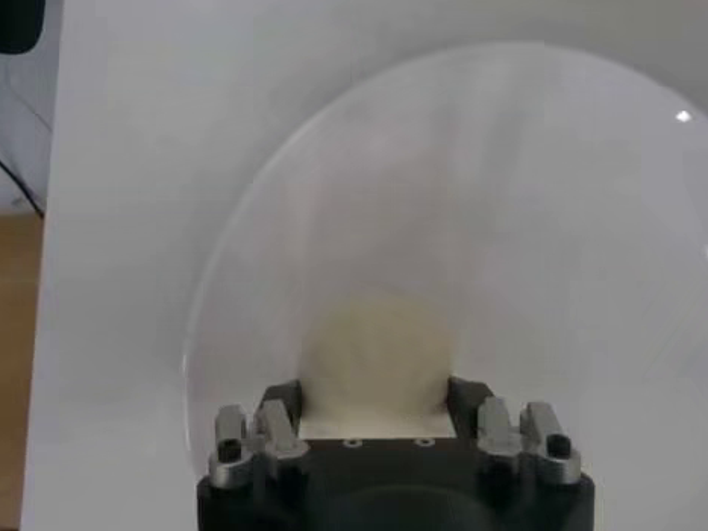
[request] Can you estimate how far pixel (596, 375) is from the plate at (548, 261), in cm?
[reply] 6.7 centimeters
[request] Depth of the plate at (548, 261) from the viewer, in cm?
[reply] 25.6 centimeters
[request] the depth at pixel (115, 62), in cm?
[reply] 23.4 centimeters
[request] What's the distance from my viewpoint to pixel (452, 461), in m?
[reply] 0.154 meters
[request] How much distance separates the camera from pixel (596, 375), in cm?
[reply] 26.1 centimeters
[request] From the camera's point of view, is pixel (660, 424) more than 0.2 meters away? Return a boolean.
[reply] True
